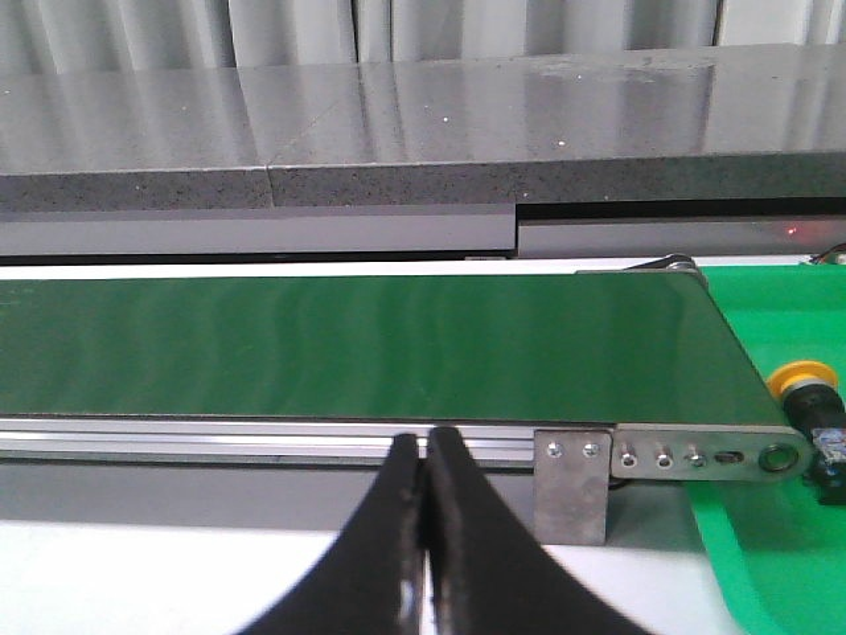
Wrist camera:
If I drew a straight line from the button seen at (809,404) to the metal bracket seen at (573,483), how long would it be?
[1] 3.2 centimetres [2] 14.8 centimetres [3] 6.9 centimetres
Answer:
2
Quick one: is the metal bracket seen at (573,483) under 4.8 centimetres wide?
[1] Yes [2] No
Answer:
1
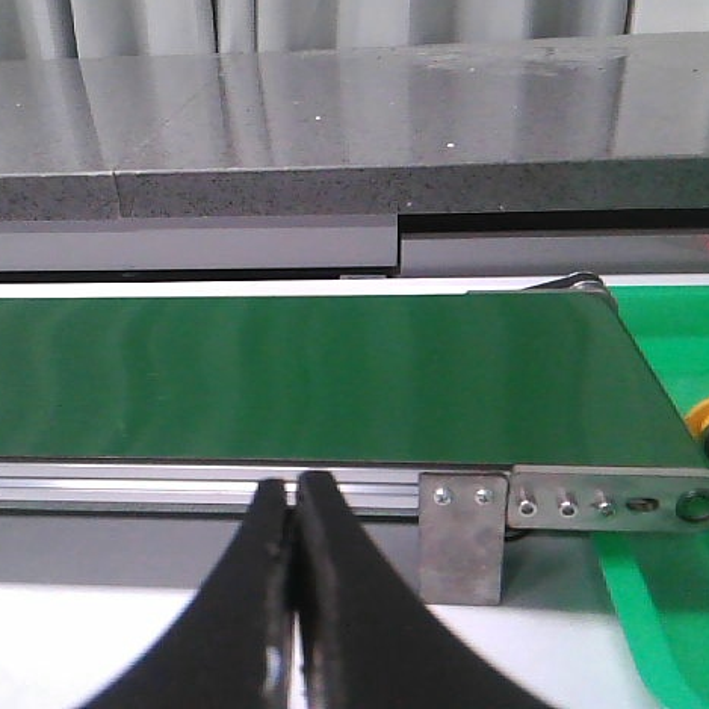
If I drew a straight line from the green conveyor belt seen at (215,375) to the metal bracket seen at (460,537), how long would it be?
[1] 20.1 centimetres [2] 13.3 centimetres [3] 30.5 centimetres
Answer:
2
